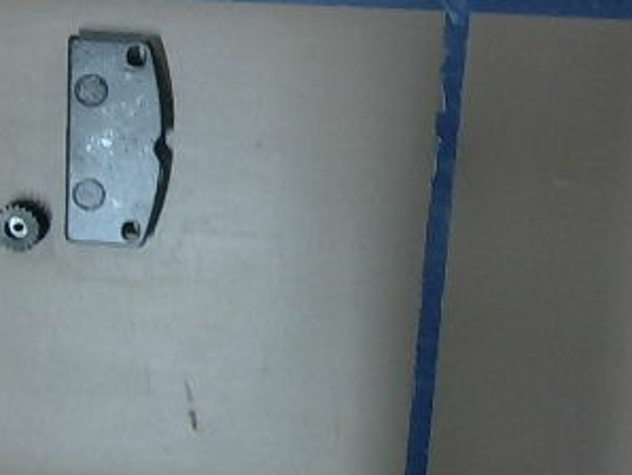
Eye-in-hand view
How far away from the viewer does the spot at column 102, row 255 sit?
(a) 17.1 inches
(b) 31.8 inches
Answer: (a) 17.1 inches
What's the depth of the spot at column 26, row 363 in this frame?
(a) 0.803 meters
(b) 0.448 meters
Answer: (b) 0.448 meters
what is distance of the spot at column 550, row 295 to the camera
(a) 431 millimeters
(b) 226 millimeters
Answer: (a) 431 millimeters
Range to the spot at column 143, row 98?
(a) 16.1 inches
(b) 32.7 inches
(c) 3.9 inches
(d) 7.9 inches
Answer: (a) 16.1 inches
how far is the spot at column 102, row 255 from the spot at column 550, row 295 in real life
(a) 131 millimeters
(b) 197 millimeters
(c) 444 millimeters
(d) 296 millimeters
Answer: (b) 197 millimeters
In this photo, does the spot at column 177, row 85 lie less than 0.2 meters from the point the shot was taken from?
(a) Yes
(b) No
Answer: (b) No
